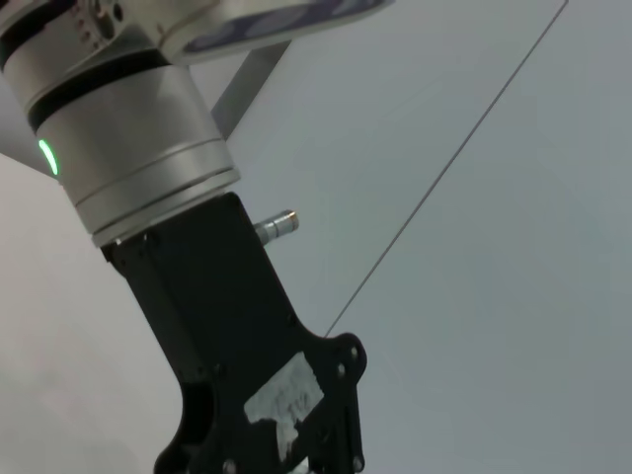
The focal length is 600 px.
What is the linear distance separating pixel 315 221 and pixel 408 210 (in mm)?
112

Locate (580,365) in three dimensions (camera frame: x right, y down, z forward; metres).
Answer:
(0.178, 0.088, 0.418)

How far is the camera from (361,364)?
0.24 m

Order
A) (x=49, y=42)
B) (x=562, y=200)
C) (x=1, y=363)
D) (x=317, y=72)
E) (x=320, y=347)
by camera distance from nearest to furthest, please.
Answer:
(x=49, y=42), (x=320, y=347), (x=1, y=363), (x=562, y=200), (x=317, y=72)

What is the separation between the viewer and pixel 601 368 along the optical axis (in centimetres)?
40.9

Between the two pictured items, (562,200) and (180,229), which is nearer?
(180,229)

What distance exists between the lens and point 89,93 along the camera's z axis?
170 mm

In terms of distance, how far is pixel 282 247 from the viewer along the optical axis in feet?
2.10

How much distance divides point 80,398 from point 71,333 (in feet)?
0.18

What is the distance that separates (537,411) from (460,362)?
0.07 m

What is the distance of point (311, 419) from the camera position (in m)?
0.21

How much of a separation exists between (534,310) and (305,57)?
0.41m

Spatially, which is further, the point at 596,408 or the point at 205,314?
the point at 596,408

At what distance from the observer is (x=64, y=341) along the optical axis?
1.263 ft

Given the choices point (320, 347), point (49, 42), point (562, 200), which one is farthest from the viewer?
point (562, 200)

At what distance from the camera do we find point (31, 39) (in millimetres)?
166

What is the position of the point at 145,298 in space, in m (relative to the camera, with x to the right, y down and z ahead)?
(-0.056, 0.019, 0.191)

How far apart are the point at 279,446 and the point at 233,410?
0.075 ft

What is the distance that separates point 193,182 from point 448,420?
1.176 ft

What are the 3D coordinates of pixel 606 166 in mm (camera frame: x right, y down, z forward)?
(208, -53, 442)

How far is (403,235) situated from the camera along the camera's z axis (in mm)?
545

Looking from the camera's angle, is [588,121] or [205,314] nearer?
[205,314]

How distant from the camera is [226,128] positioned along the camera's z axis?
788 millimetres
